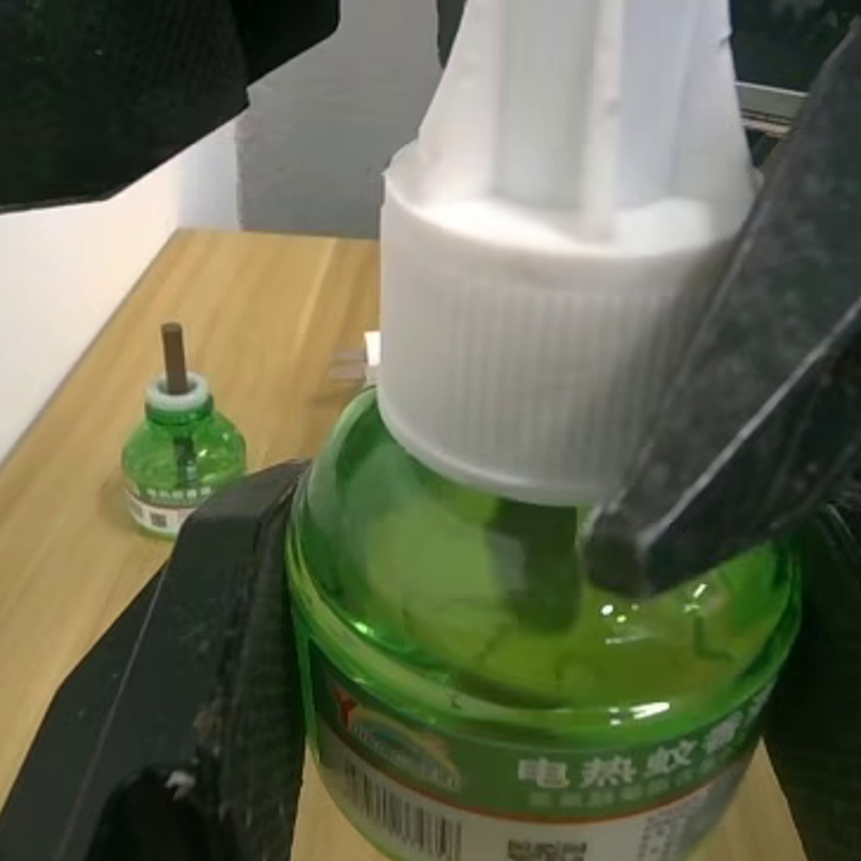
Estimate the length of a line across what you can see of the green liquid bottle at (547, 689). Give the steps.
True size ≈ 3.7 cm
Edge pixels: (293, 598), (747, 762)
Size in pixels = sqrt((747 - 293)^2 + (762 - 598)^2) = 483 px
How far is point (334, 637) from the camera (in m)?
0.068
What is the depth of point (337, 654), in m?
0.067
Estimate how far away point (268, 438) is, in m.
0.396
